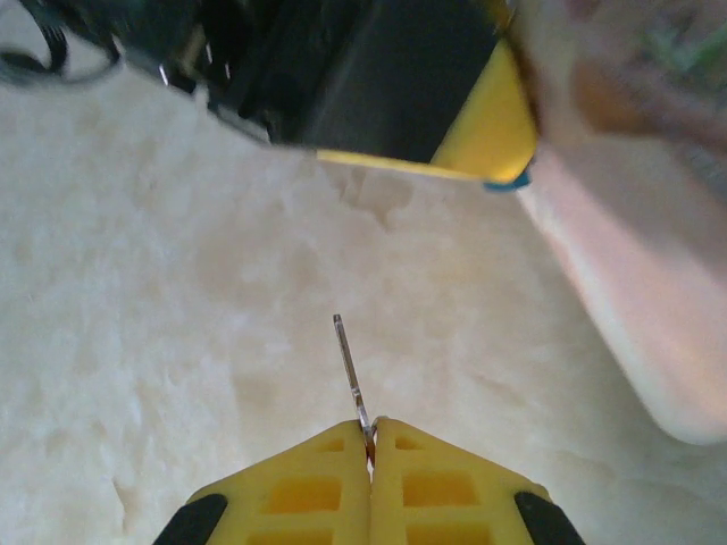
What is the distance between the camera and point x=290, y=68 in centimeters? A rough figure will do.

10 centimeters

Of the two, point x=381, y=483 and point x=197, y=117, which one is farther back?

point x=197, y=117

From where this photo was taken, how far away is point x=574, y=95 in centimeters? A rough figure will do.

12 centimeters

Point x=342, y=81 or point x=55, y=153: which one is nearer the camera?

point x=342, y=81

